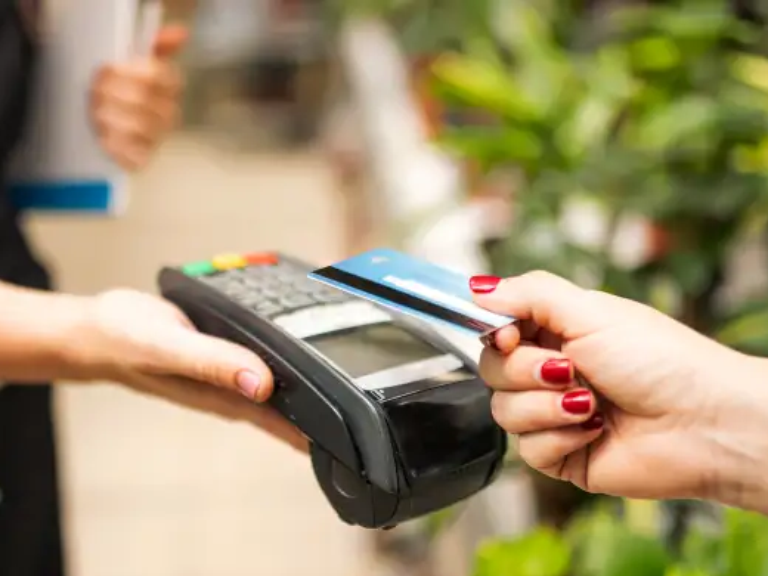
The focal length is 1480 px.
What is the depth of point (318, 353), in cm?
56.7
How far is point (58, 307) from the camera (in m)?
0.62
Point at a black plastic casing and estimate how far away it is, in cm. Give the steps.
Position in the image: (365, 415)
Endpoints: (158, 282), (480, 489)
Size in the image = √((480 − 158)² + (489 − 282)²) = 383 px
Physical size ≈ 14.5 cm
Distance = focal length × physical size ÷ size in the image = 1480 × 14.5 ÷ 383 = 56.0 cm
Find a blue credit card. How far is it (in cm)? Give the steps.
Position in the image: (412, 290)
Endpoints: (313, 271), (513, 321)
Size in the image = √((513 − 313)² + (321 − 271)²) = 206 px
Physical size ≈ 7.7 cm
Distance = focal length × physical size ÷ size in the image = 1480 × 7.7 ÷ 206 = 55.3 cm
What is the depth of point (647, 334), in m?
0.55
